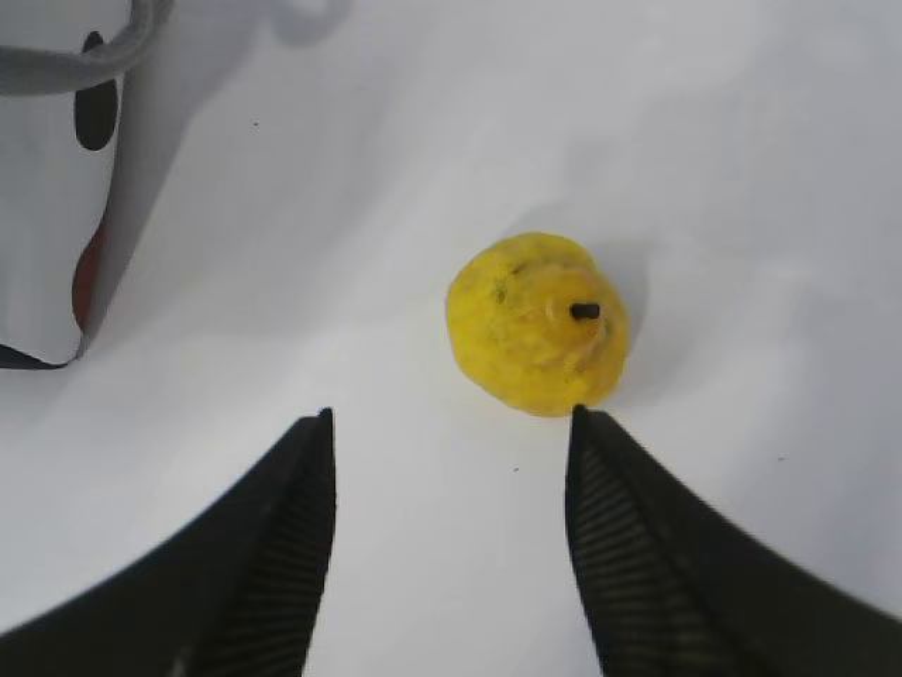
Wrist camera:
Dragging the lunch bag seen at (50,198) to the right in the image: away from the centre or toward the centre?
toward the centre
To make the centring error on the lunch bag seen at (50,198) worse, should the camera be rotated left or right?
right
